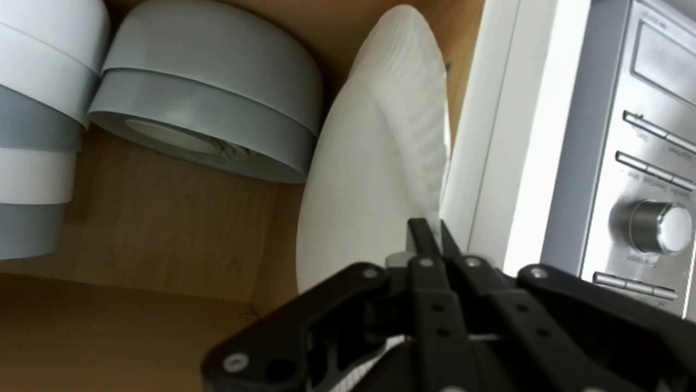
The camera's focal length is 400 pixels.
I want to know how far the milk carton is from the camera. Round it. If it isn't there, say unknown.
unknown

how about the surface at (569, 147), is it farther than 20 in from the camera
no

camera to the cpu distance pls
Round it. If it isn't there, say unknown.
unknown

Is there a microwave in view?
yes

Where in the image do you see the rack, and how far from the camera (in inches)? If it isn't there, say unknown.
unknown

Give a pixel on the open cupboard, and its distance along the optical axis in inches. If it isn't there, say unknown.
(162, 234), 17 in

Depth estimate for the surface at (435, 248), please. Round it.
5 in

